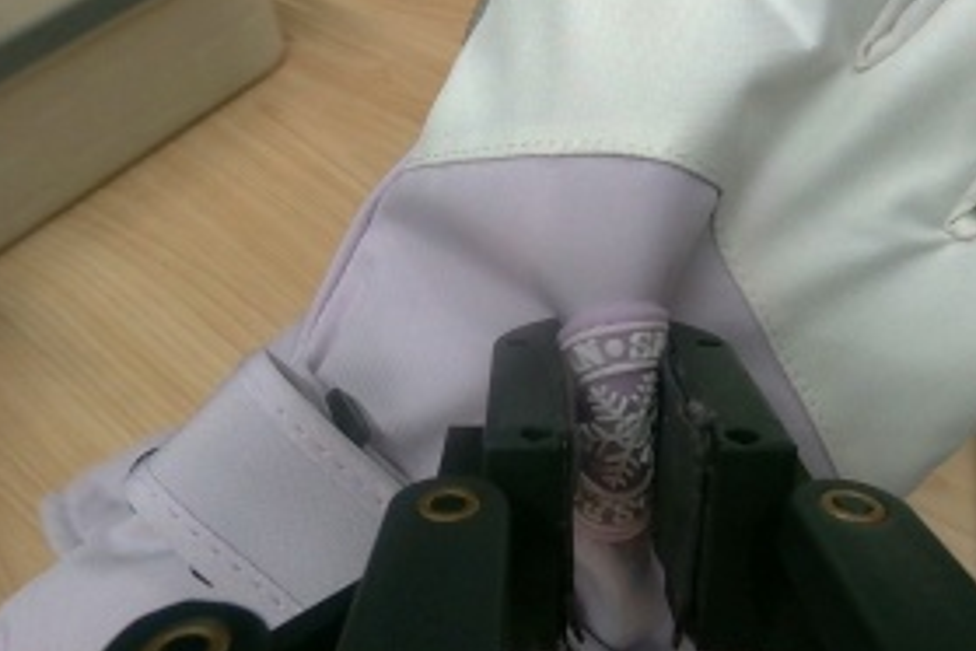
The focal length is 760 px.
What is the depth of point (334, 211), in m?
0.374
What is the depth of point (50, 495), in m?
0.276
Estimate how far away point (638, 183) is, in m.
0.097
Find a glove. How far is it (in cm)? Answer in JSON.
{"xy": [848, 148], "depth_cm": 10.9}
